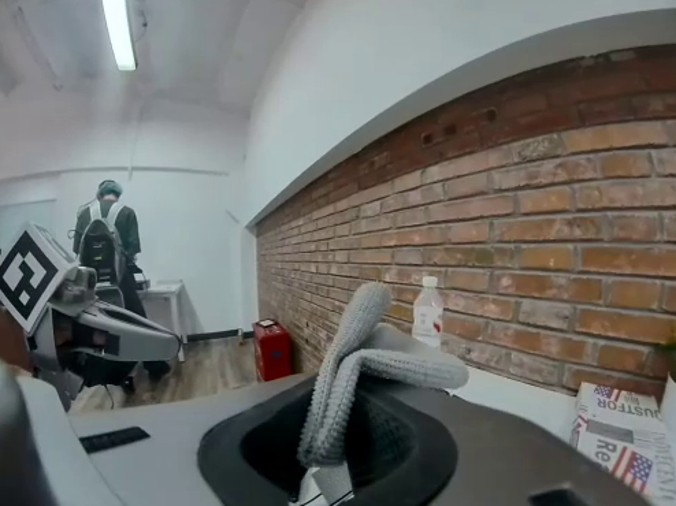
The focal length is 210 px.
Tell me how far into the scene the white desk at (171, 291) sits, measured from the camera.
That's 169.1 cm.
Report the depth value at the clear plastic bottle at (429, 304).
The clear plastic bottle at (429, 304) sits about 41.7 cm away.
